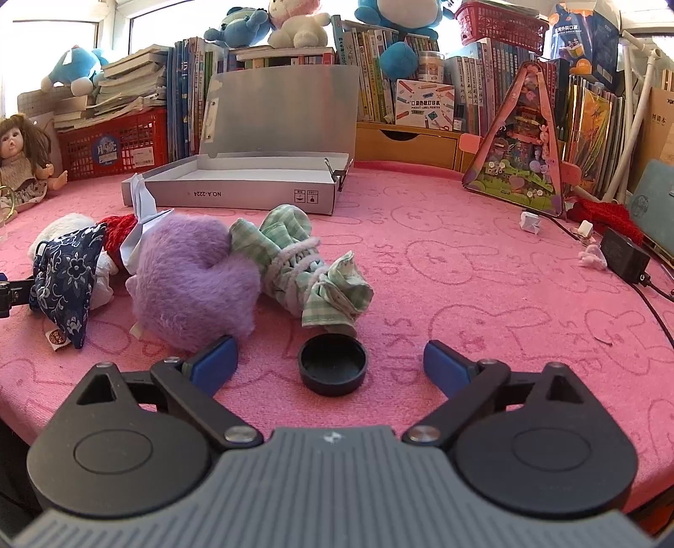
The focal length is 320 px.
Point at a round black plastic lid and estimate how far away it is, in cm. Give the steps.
Location: (332, 363)
Edges: (298, 365), (367, 365)
Size in pixels = 367 - 298 = 69 px
Physical size ≈ 3.3 cm
Distance from the camera = focal length × physical size / size in pixels = 320 × 3.3 / 69 = 15.3 cm
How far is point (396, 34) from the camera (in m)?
0.525
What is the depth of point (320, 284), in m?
0.159
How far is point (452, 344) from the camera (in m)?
0.170
